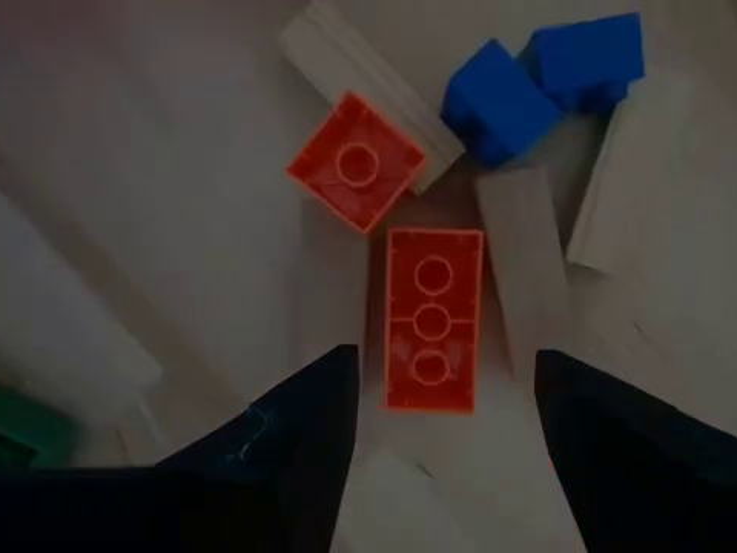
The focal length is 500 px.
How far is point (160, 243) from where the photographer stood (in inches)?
7.72

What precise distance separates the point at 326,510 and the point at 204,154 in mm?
148

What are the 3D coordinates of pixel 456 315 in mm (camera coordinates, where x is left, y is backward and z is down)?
(-30, -169, 13)

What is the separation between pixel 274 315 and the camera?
196 millimetres

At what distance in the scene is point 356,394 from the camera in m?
0.10

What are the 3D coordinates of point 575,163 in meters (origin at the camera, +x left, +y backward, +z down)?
(-0.077, -0.179, -0.042)

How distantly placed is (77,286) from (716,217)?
0.808ft

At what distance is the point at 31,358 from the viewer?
0.676 ft

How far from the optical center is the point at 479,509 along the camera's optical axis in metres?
0.20

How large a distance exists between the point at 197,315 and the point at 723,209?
0.20 meters

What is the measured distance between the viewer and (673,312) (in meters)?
0.18

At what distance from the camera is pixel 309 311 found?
19.1 cm

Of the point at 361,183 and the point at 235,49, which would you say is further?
the point at 235,49

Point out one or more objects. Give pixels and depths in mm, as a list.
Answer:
- square orange brick (356, 162): 152 mm
- long orange brick (433, 320): 170 mm

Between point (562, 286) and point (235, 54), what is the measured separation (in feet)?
0.48

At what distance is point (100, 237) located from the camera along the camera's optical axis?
7.79 inches

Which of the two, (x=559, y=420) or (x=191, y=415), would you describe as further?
(x=191, y=415)

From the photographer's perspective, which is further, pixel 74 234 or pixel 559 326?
pixel 74 234
